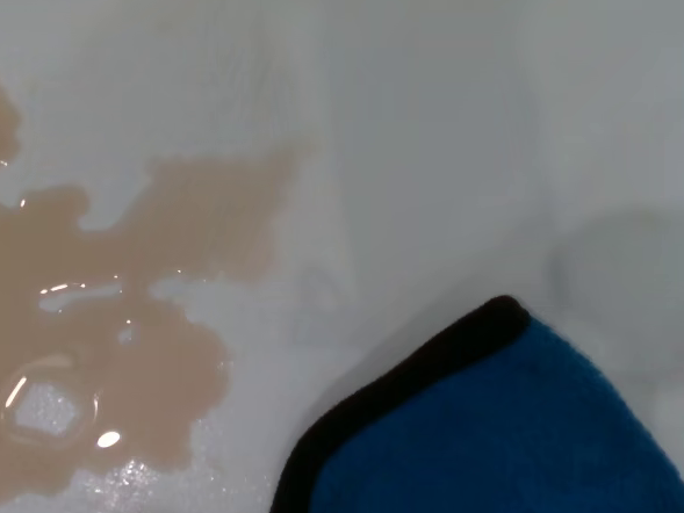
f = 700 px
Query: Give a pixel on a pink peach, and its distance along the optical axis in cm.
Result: I don't see the pink peach anywhere in the frame.
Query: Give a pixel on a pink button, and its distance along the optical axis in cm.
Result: The camera can't see the pink button from here.
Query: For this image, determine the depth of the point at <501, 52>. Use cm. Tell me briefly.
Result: Roughly 19.8 cm.
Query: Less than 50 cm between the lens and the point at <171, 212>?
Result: yep
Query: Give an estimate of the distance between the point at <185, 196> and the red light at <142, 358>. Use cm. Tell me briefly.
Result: There isn't a red light in this view.
